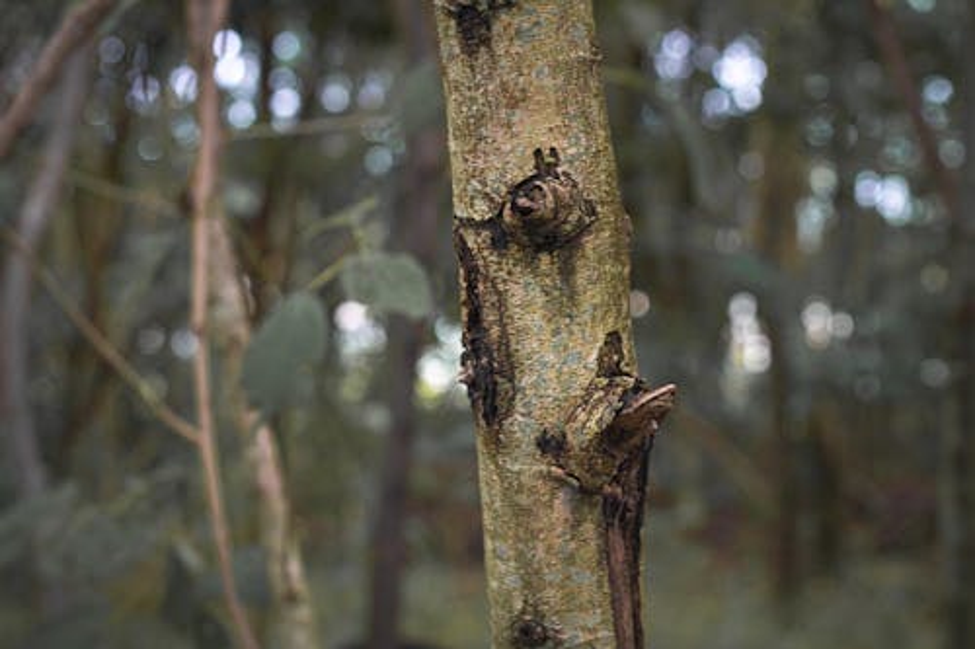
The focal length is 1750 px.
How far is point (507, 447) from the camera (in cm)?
101.0
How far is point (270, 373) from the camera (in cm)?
140.2
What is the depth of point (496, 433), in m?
1.012
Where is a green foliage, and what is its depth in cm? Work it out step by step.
Location: (283, 351)
Opposite edges: (258, 406), (311, 295)
Size in pixels = √((311 − 258)² + (406 − 295)²) = 123 px
True size ≈ 9.9 cm
Depth = focal length × true size ÷ size in pixels = 1750 × 9.9 ÷ 123 = 140.9 cm
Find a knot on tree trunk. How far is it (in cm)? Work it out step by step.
Location: (546, 205)
Opposite edges: (537, 248), (556, 151)
Size in pixels = √((556 − 537)² + (248 − 151)²) = 99 px
True size ≈ 5.6 cm
Depth = focal length × true size ÷ size in pixels = 1750 × 5.6 ÷ 99 = 99.0 cm
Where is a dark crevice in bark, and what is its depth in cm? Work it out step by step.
Location: (482, 343)
Opposite edges: (457, 230), (494, 427)
Size in pixels = √((494 − 457)² + (427 − 230)²) = 200 px
True size ≈ 11.6 cm
Depth = focal length × true size ÷ size in pixels = 1750 × 11.6 ÷ 200 = 101.5 cm
